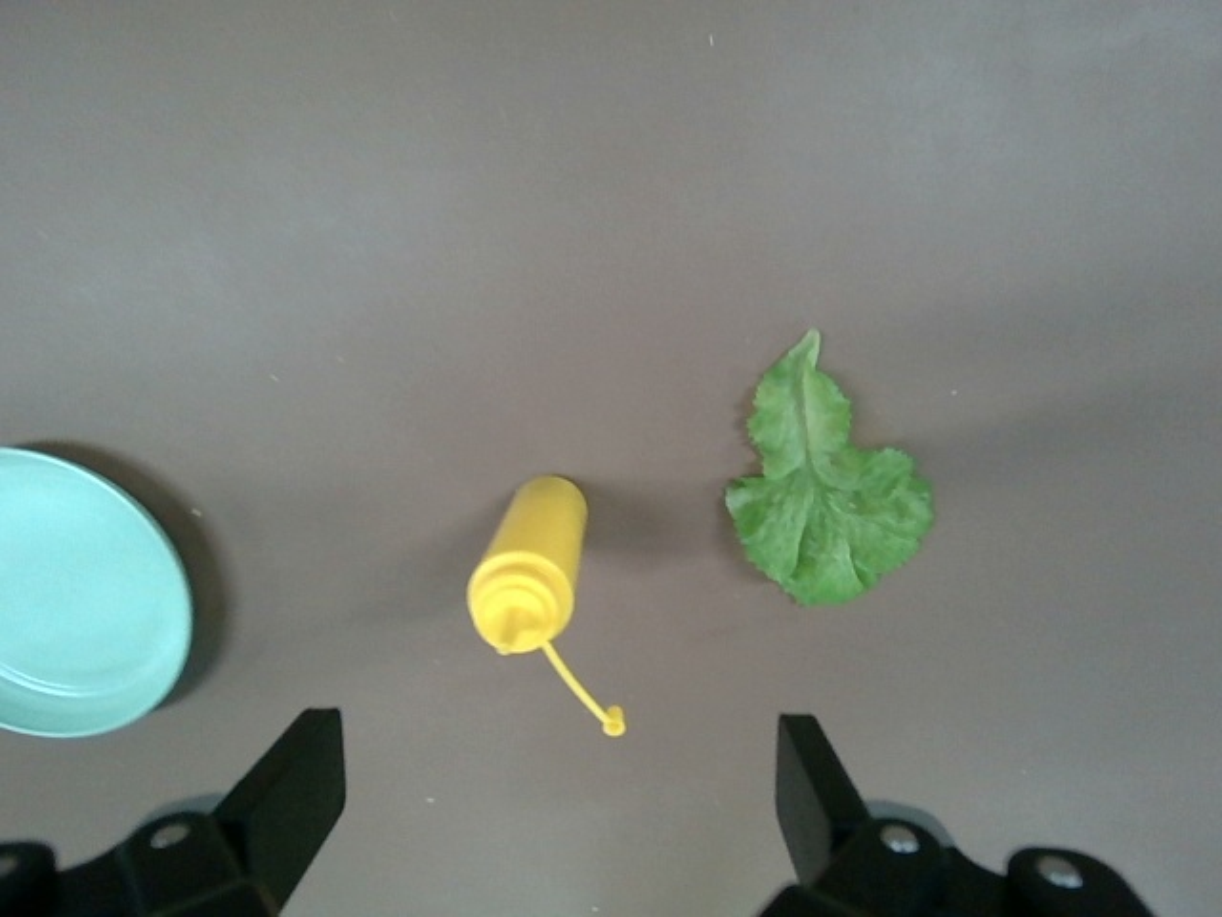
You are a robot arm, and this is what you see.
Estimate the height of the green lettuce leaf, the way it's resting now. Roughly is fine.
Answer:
3 cm
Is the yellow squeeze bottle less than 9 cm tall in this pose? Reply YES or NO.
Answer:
NO
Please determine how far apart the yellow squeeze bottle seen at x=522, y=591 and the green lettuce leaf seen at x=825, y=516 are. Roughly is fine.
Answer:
22 cm
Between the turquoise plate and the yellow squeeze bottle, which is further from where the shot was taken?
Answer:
the turquoise plate
